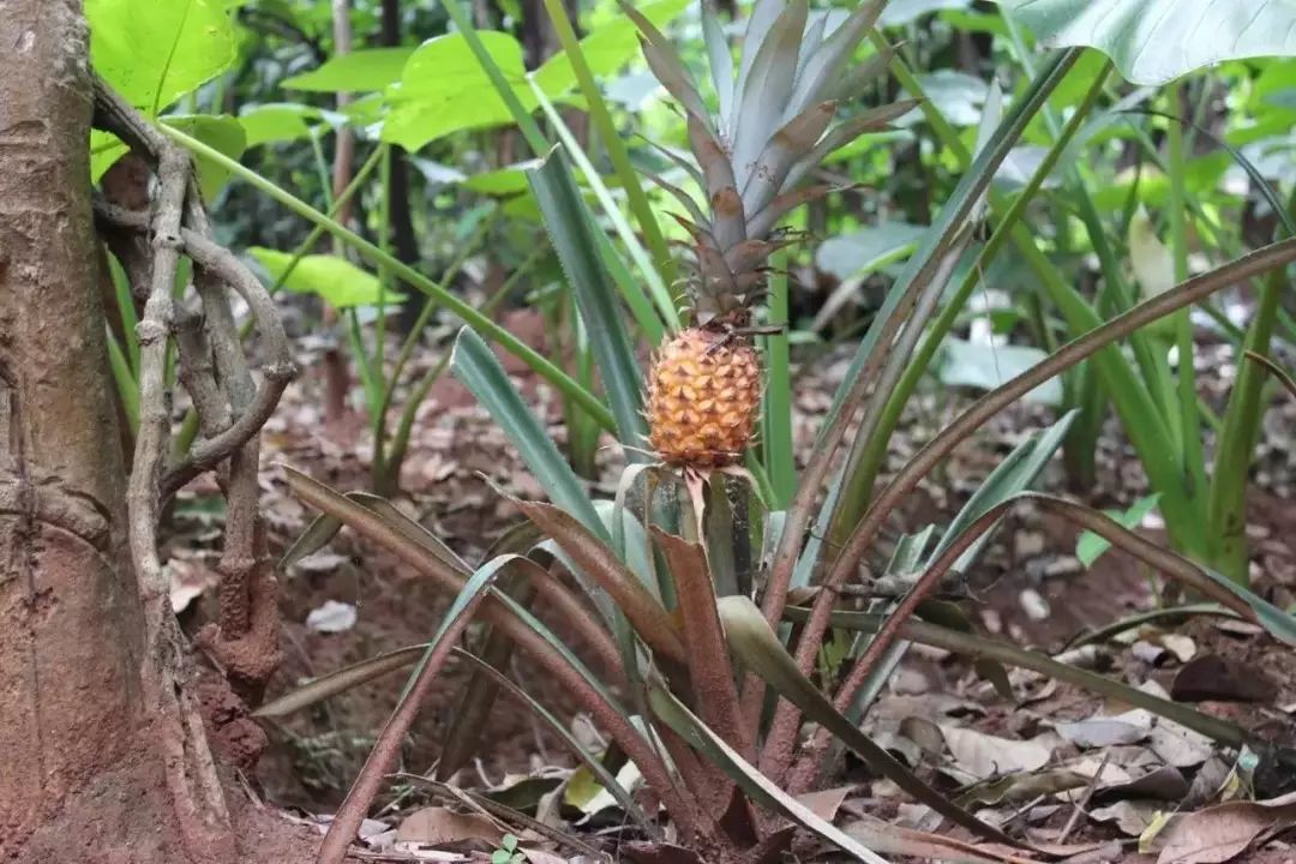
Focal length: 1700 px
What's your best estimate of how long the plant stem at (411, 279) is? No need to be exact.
0.5 m

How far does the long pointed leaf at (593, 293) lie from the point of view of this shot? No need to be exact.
1.4 m

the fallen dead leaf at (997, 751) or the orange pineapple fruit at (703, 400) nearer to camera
The orange pineapple fruit

